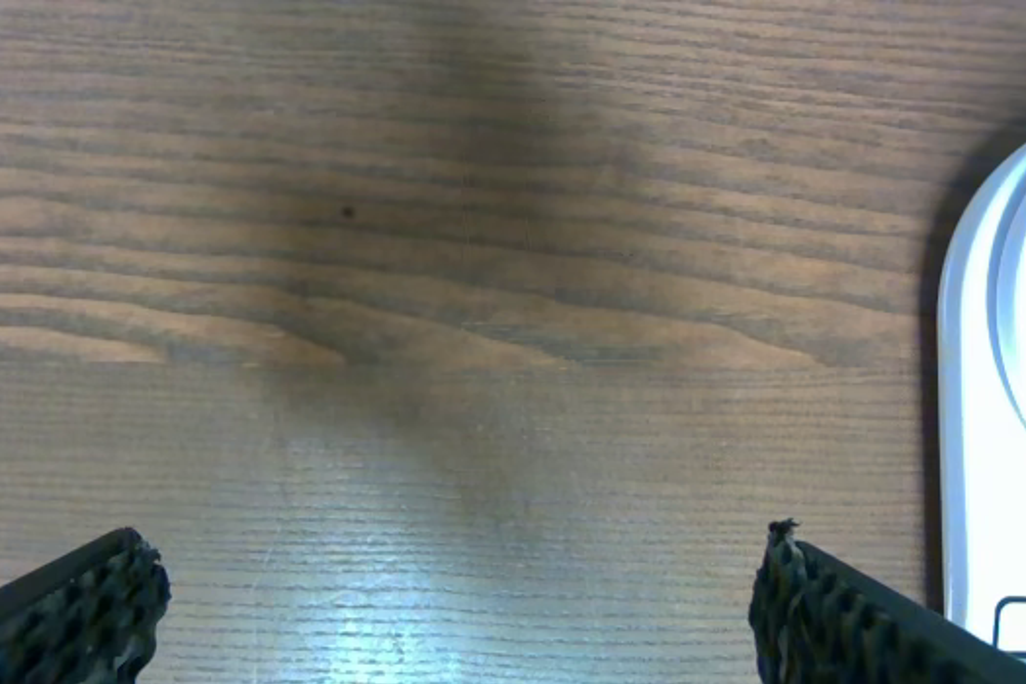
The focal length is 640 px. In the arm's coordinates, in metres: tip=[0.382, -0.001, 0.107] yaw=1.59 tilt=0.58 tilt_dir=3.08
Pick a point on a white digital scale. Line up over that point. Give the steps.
White digital scale: pixel (1015, 270)
Spot straight below the gripper: (443, 496)
Error right in the picture ~ 0.173 m
Error up in the picture ~ 0.072 m
Picture right, in the arm's axes = (cos(yaw), sin(yaw)) = (cos(1.59), sin(1.59)) = (-0.019, 1.000)
Picture up, in the arm's axes = (-sin(yaw), cos(yaw)) = (-1.000, -0.019)
Move = error right * picture right + error up * picture up = 0.173 * (-0.019, 1.000) + 0.072 * (-1.000, -0.019) = (-0.075, 0.172) m
New position = tip + move = (0.382, -0.001) + (-0.075, 0.172) = (0.307, 0.171) m
Length of the move = sqrt((-0.075)**2 + 0.172**2) = 0.188 m
Already lined up (within 0.02 m)? 0.188 >= 0.02, so no
